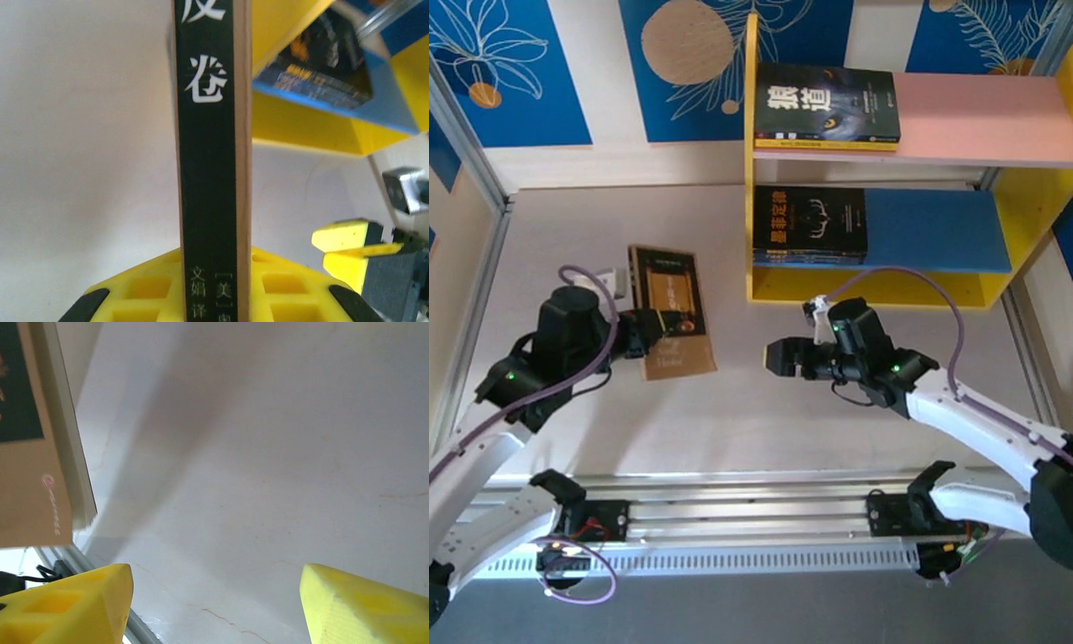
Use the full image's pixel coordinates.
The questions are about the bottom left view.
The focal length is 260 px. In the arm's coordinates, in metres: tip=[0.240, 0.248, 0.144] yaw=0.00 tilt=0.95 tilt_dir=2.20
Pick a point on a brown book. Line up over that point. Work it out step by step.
Brown book: at (29, 470)
Going straight down, the gripper lands at: (331, 564)
Offset right in the picture ≈ -0.115 m
Offset up in the picture ≈ 0.053 m
Picture right, in the arm's axes = (cos(yaw), sin(yaw)) = (cos(0.00), sin(0.00)) = (1.000, 0.000)
Picture up, in the arm's axes = (-sin(yaw), cos(yaw)) = (0.000, 1.000)
Move = offset right * picture right + offset up * picture up = -0.115 * (1.000, 0.000) + 0.053 * (0.000, 1.000) = (-0.115, 0.053) m
Goal = tip + move = (0.240, 0.248) + (-0.115, 0.053) = (0.125, 0.301) m
Distance to move = sqrt((-0.115)^2 + 0.053^2) = 0.127 m
Lined up before the move (within 0.02 m)? 0.127 >= 0.02, so no
